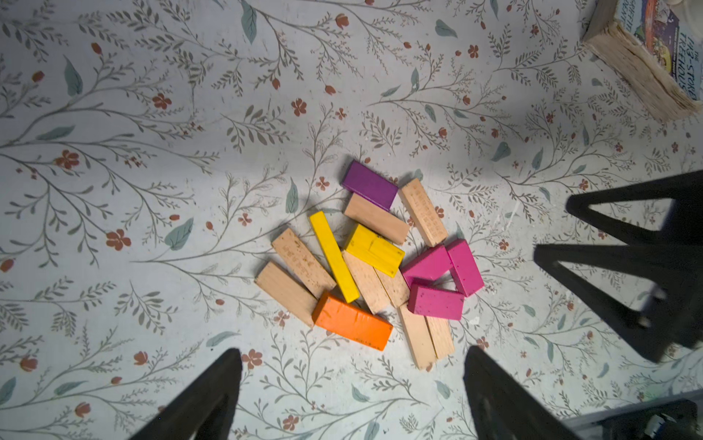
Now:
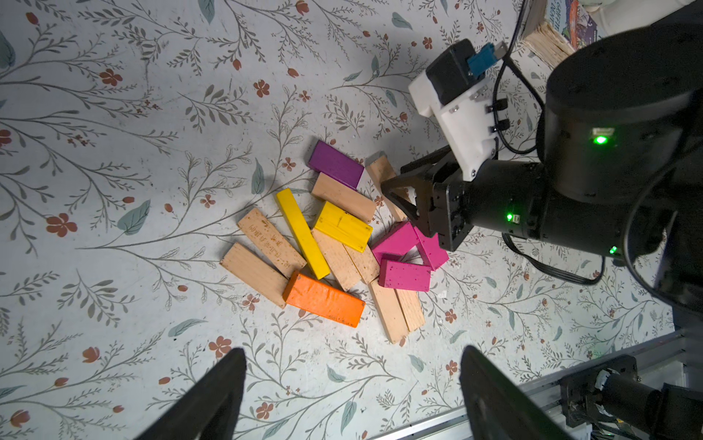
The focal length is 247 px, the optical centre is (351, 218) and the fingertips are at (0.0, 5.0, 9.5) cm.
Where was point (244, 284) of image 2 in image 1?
[276, 301]
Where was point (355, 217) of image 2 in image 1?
[387, 240]
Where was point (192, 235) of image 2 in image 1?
[230, 252]
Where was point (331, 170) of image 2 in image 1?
[364, 190]
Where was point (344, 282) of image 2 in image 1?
[373, 305]
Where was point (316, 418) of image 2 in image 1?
[339, 434]
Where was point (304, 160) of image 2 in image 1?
[338, 180]
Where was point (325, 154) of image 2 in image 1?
[359, 173]
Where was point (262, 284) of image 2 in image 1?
[293, 303]
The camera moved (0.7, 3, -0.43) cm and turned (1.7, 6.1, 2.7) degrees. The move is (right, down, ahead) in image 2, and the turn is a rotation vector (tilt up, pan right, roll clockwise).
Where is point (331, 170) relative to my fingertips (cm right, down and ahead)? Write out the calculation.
Match in image 1: (364, 190)
Lens distortion: small
Corrected for the turn = (364, 190) rotated by (-1.7, -6.1, -2.7) degrees = (337, 197)
Disparity in y = 197 - 170 = 27 px
Pixels from centre = 197 - 218 = -21 px
Depth = (focal length · move down - pixels from centre · move ahead) / disparity = (247 · 3 - (-21) · (-0.43)) / 27 = (741 - 9.03) / 27 = 731.97 / 27 = 27.1 cm
Right of the camera ≈ -2.1 cm
Down from the camera ≈ -4.9 cm
Offset = (right, down, depth) - fingertips = (-2.1, -4.9, 27.1) - (0.0, 5.0, 9.5) = (-2.1, -9.9, 17.6) cm
Between the fingers? no
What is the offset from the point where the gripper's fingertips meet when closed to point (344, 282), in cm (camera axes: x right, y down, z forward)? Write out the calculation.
Match in image 1: (373, 305)
Lens distortion: small
Corrected for the turn = (373, 305) rotated by (-1.7, -6.1, -2.7) degrees = (351, 312)
Disparity in y = 312 - 282 = 30 px
Pixels from centre = 312 - 218 = 94 px
Depth = (focal length · move down - pixels from centre · move ahead) / disparity = (247 · 3 - 94 · (-0.43)) / 30 = (741 - (-40.42)) / 30 = 781.42 / 30 = 26.0 cm
Right of the camera ≈ -0.7 cm
Down from the camera ≈ 6.3 cm
Offset = (right, down, depth) - fingertips = (-0.7, 6.3, 26.0) - (0.0, 5.0, 9.5) = (-0.7, 1.3, 16.5) cm
Between the fingers? no
